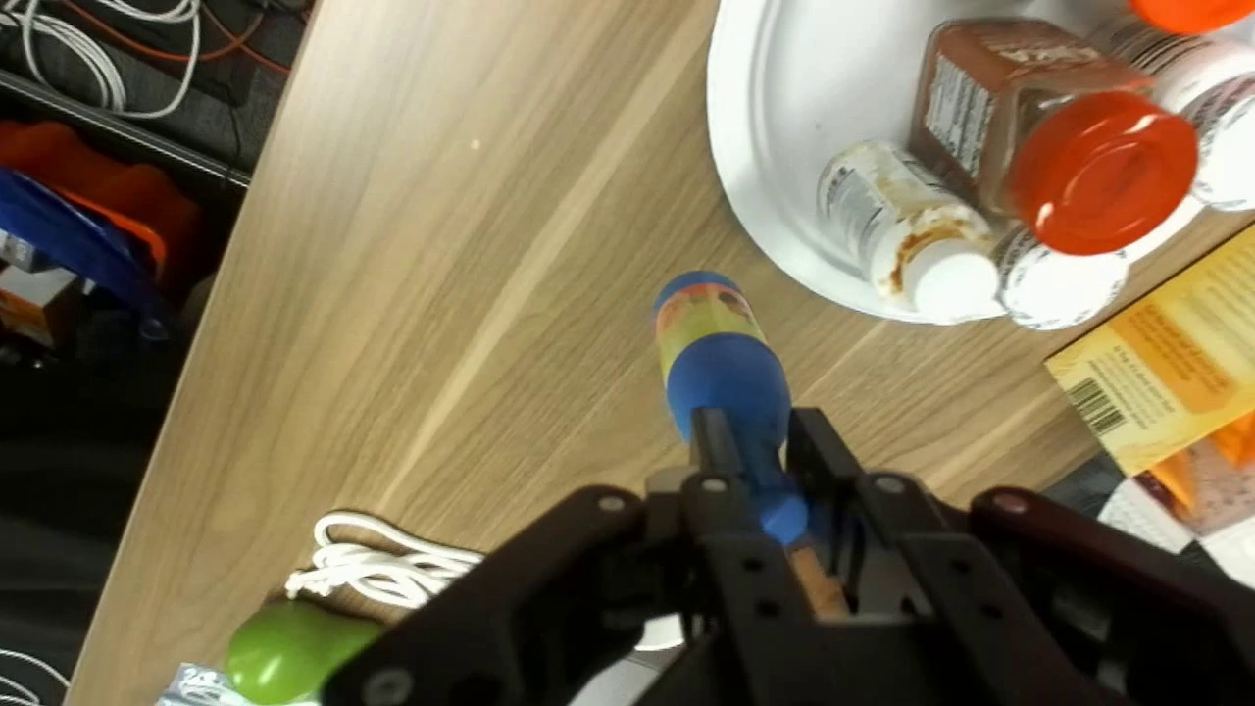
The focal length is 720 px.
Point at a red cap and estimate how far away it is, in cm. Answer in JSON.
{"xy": [1104, 165], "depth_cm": 19.3}
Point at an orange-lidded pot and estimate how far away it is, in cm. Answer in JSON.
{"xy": [1043, 130], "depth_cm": 20.0}
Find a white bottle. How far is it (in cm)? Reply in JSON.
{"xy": [913, 233], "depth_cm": 23.9}
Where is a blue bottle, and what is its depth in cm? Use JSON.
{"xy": [721, 364], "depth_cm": 17.8}
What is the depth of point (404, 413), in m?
0.398
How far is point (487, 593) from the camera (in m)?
0.097
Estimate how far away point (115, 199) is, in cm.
118.6
